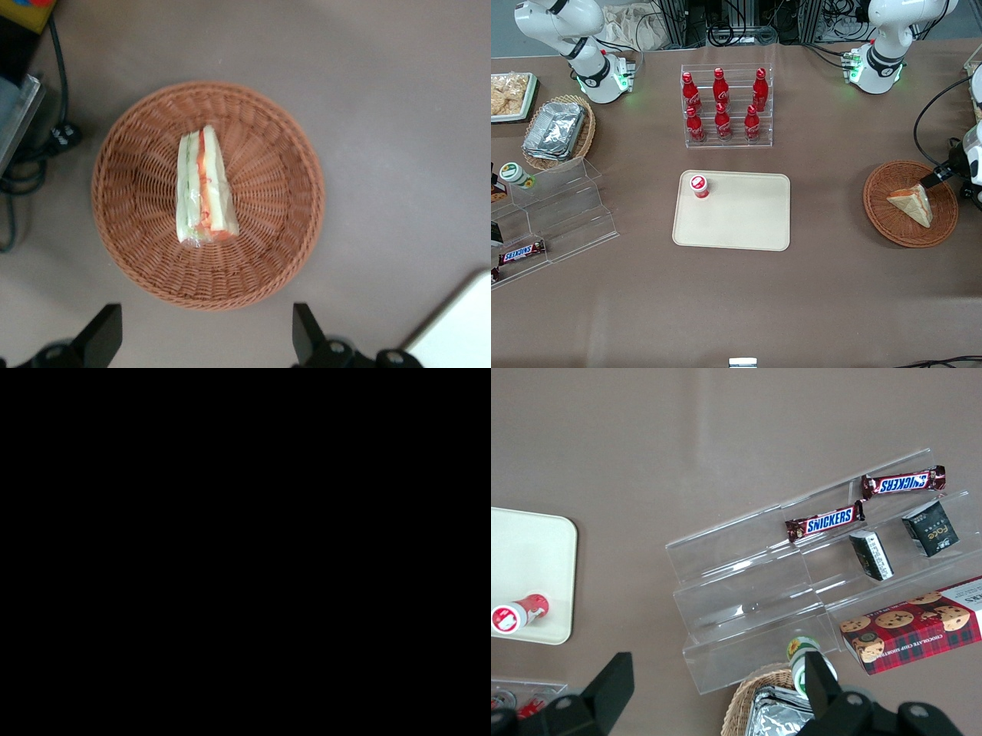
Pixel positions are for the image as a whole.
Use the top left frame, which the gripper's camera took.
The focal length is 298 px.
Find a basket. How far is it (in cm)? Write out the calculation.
Pixel: (138, 231)
Endpoints: (91, 196), (324, 196)
Span in the image = 324 - 91 = 233 px
Physical span ≈ 29.3 cm
Distance = focal length × physical span / span in the image = 298 × 29.3 / 233 = 37.5 cm
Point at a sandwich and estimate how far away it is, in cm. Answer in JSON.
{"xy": [204, 188], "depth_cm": 35.0}
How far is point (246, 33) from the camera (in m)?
0.394
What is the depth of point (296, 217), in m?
0.395
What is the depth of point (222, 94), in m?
0.356
